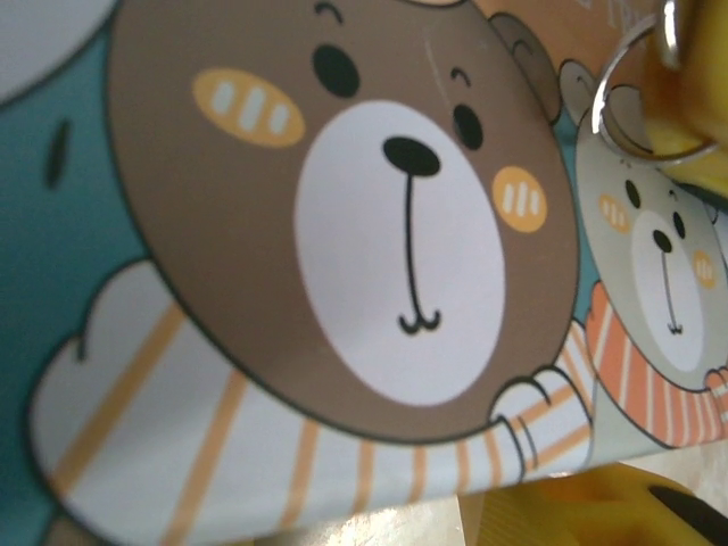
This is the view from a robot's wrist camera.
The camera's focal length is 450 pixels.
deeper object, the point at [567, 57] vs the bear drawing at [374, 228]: the point at [567, 57]
